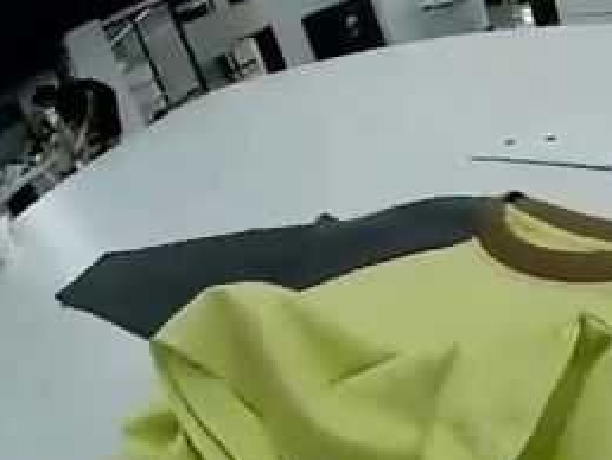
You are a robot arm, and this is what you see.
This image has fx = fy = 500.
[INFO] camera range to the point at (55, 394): 1.1 feet
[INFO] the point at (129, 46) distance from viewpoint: 19.4 feet
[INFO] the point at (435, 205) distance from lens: 1.1 feet
